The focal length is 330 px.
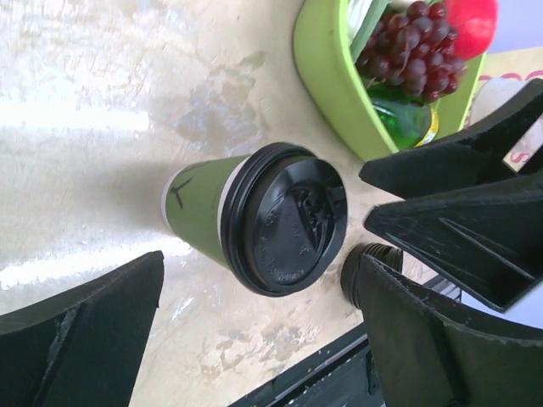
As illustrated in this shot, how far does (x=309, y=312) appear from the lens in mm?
395

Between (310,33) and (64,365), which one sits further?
(310,33)

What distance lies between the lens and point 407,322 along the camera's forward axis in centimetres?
9.2

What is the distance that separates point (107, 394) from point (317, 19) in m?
0.291

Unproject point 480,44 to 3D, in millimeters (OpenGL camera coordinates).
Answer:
(238, 189, -381)

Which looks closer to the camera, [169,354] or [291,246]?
[291,246]

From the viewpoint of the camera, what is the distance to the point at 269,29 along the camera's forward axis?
305 mm

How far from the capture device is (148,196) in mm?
246

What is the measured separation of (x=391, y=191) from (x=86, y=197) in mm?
207

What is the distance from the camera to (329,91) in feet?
1.018

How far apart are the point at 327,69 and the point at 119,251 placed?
0.225 m

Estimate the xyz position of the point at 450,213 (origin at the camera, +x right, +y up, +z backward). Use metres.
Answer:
(0.082, -0.003, -0.156)

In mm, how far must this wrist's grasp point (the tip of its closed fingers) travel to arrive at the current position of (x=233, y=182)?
45

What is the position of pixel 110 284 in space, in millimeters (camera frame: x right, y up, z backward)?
(-52, -25, -103)

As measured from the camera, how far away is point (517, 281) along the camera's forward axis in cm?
15.9

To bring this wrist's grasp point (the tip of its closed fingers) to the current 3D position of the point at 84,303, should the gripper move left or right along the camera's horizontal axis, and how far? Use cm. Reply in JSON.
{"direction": "left", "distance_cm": 4.4}

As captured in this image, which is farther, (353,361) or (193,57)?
(353,361)

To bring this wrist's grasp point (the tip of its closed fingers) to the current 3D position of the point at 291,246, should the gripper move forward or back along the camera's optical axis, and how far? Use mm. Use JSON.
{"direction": "forward", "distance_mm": 35}

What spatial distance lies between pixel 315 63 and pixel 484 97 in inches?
13.62

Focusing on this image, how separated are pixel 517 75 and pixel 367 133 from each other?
324 millimetres

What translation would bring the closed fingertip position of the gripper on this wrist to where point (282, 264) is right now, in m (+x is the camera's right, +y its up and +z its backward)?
(0.011, -0.007, -0.031)

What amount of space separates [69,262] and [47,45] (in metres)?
0.134

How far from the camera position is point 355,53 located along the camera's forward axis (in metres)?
0.274

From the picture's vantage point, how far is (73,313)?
8.2 cm

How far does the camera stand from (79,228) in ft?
0.711

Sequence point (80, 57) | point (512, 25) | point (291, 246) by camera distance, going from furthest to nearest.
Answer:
point (512, 25), point (80, 57), point (291, 246)

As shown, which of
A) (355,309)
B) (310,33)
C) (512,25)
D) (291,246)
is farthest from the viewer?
(512,25)
